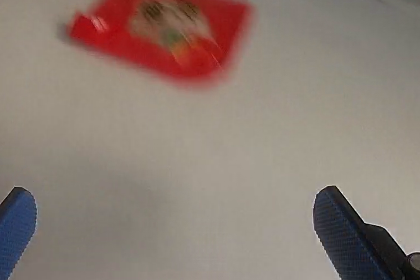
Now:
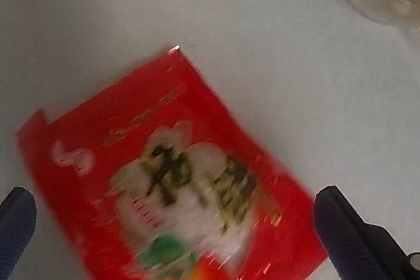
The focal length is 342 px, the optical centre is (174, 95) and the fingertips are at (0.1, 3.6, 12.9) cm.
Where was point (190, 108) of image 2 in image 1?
[132, 13]
